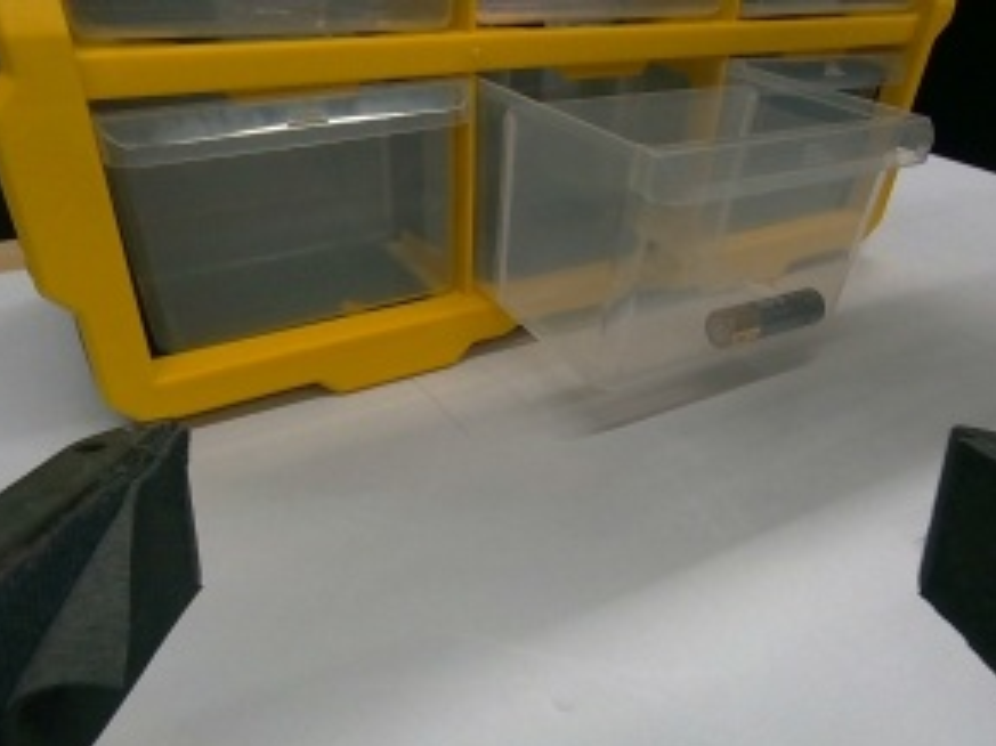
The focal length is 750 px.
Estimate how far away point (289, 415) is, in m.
0.272
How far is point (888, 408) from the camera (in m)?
0.292
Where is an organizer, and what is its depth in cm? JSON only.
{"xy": [282, 186], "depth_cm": 24.2}
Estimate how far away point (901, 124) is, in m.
0.235
